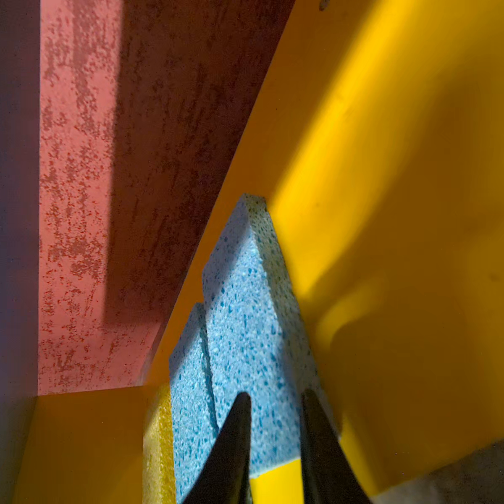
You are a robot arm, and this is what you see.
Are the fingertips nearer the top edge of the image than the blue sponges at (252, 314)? no
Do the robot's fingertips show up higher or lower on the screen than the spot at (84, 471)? higher
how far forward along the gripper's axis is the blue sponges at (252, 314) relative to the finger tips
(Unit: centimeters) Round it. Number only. 4
